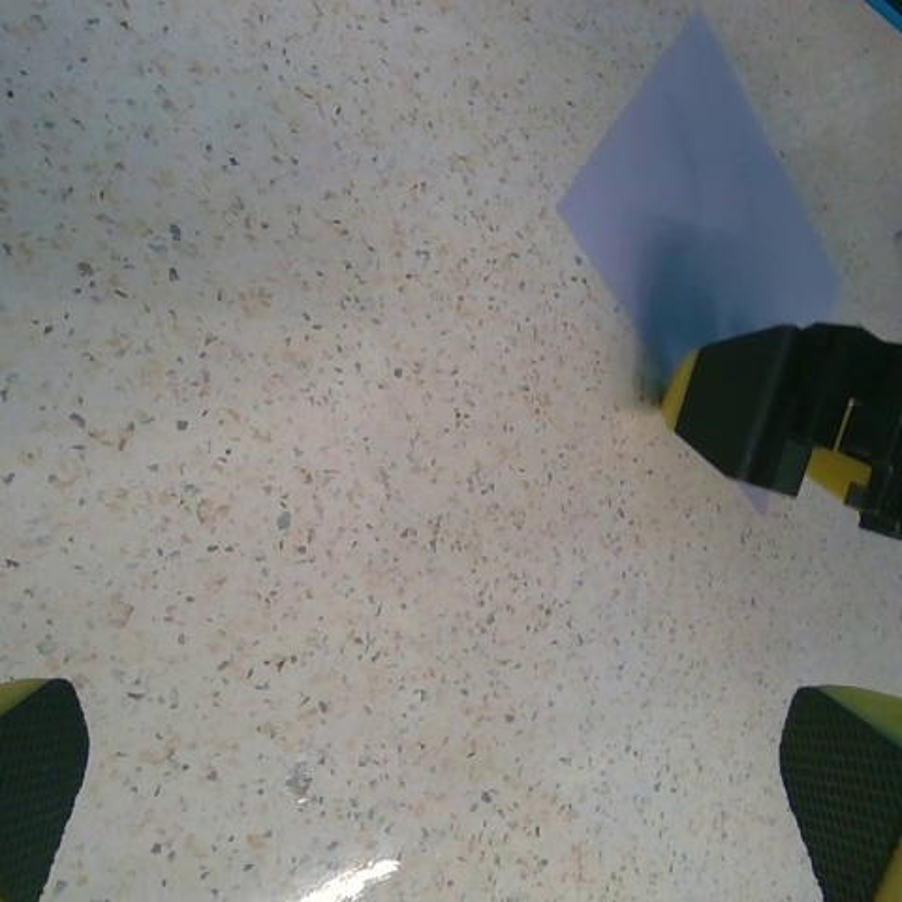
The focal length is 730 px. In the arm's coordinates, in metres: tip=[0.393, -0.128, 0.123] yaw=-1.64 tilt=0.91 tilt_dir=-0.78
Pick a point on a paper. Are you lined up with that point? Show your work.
Paper: at (686, 211)
Spot straight below the gripper: (139, 647)
Offset right in the picture ~ 0.250 m
Offset up in the picture ~ 0.197 m
Picture right, in the arm's axes = (cos(yaw), sin(yaw)) = (cos(-1.64), sin(-1.64)) = (-0.069, -0.998)
Picture up, in the arm's axes = (-sin(yaw), cos(yaw)) = (0.998, -0.069)
Move = offset right * picture right + offset up * picture up = 0.250 * (-0.069, -0.998) + 0.197 * (0.998, -0.069) = (0.179, -0.263) m
New position = tip + move = (0.393, -0.128) + (0.179, -0.263) = (0.572, -0.391) m
Length of the move = sqrt(0.179**2 + (-0.263)**2) = 0.318 m
Lined up (within 0.02 m)? 0.318 >= 0.02, so no
